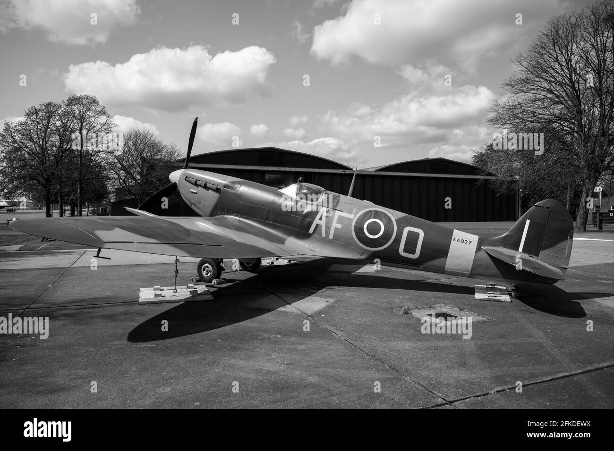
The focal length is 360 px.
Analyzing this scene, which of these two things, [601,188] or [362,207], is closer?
[362,207]

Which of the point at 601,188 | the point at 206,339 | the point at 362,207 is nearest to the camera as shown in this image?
the point at 206,339

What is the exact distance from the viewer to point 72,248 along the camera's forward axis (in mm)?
19625

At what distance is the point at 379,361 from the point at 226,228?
20.9ft

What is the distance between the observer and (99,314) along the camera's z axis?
23.5 ft

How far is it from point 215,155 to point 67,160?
1325 cm

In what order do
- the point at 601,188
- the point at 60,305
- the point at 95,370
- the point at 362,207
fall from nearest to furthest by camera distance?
the point at 95,370
the point at 60,305
the point at 362,207
the point at 601,188

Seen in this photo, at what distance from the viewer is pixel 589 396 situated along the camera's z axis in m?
4.07

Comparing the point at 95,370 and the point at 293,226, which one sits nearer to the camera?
the point at 95,370

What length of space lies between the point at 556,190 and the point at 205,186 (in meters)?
43.8

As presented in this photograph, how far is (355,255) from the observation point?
934 centimetres

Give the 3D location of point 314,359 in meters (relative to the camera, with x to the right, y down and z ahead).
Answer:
(0.11, 1.91, 5.09)

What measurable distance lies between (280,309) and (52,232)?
439 centimetres

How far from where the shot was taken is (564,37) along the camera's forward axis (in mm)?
30484

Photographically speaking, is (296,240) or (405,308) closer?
(405,308)

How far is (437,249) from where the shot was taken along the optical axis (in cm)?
863

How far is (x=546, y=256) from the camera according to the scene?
8219mm

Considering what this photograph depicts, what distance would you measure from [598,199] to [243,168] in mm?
65299

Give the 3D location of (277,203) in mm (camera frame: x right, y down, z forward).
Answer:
(-870, -637, 10344)

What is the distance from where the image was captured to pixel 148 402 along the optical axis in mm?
3846

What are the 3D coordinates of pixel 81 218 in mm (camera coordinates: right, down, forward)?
(-4766, -144, 7523)

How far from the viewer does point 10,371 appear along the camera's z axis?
4.61m

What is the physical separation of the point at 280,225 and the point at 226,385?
6.30 metres
